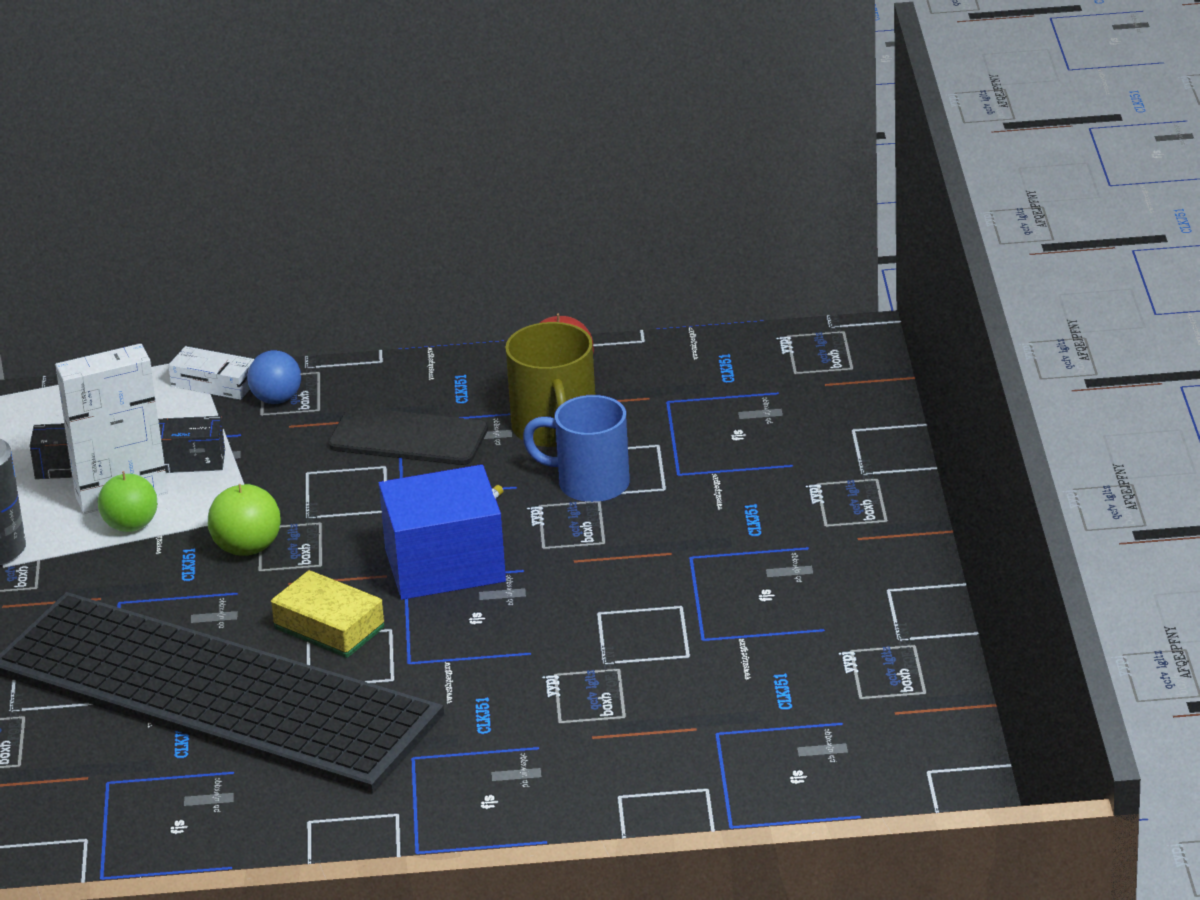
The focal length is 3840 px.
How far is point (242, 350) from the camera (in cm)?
454.9
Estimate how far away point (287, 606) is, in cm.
372.0
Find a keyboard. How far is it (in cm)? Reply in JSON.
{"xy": [220, 691], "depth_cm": 364.2}
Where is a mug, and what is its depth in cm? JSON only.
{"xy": [587, 447], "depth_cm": 386.6}
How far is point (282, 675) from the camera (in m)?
3.663
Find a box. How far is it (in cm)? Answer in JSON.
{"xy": [442, 532], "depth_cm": 374.6}
